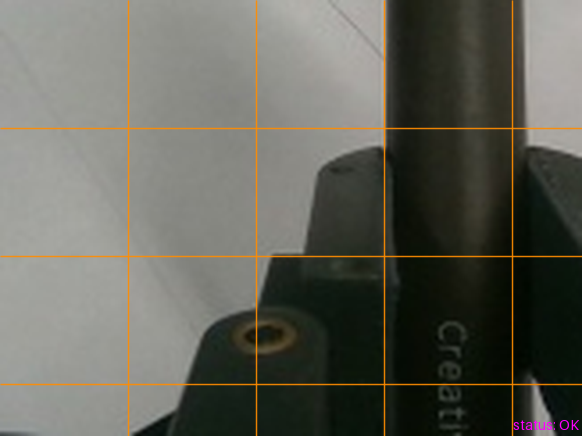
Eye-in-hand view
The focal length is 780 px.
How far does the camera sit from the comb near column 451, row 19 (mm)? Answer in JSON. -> {"answer_mm": 88}
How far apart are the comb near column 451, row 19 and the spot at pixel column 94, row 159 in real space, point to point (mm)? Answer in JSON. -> {"answer_mm": 157}
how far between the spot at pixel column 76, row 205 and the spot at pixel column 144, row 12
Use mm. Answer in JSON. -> {"answer_mm": 71}
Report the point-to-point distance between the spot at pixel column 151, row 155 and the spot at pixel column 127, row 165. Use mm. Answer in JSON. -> {"answer_mm": 7}
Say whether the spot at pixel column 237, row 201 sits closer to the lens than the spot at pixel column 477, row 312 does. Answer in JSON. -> {"answer": false}
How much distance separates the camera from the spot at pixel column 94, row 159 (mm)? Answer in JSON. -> {"answer_mm": 226}
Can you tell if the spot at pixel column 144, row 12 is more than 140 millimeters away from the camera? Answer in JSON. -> {"answer": true}
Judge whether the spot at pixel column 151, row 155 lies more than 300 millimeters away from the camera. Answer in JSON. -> {"answer": false}
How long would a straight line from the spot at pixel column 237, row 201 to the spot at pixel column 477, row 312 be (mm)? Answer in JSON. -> {"answer_mm": 137}
